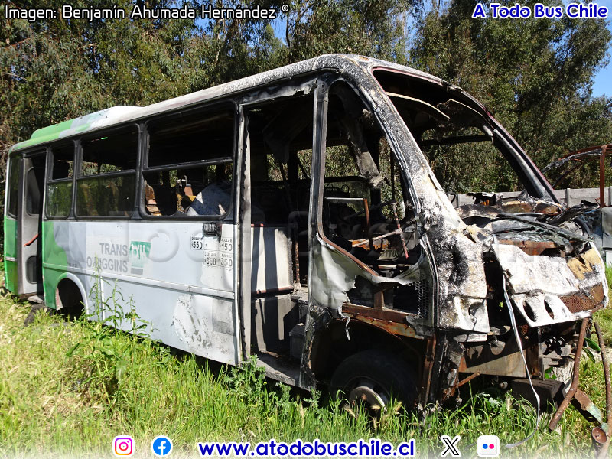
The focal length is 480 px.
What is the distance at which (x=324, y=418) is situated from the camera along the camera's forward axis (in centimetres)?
327

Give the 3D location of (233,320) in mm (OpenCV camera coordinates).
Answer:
(-614, 770, 4090)

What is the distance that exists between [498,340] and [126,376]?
2.95 metres

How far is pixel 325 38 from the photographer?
13539 mm

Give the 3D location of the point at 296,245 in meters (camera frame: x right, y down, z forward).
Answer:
(-0.09, 0.15, 4.58)

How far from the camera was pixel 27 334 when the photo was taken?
516 centimetres

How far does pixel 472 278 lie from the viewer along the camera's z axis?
8.79 ft

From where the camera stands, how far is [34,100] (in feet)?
40.4

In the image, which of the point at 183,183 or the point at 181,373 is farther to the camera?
the point at 183,183

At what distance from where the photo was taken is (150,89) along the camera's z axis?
43.7 feet

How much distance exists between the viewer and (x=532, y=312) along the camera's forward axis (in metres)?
2.74

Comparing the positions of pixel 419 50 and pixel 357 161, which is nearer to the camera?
pixel 357 161

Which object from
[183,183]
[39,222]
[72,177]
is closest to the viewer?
[183,183]

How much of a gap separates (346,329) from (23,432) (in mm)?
2376

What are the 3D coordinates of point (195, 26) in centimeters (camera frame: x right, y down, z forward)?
(-396, -727, 1723)

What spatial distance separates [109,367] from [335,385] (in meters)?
1.92

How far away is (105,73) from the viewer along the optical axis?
1347 cm

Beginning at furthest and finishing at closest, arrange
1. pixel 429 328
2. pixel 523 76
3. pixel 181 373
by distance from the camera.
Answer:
pixel 523 76 > pixel 181 373 > pixel 429 328

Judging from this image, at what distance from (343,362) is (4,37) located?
525 inches

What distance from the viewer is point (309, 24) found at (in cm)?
1376

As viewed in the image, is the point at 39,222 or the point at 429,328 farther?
the point at 39,222

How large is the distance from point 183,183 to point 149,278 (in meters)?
1.05

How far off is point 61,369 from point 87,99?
9711 mm
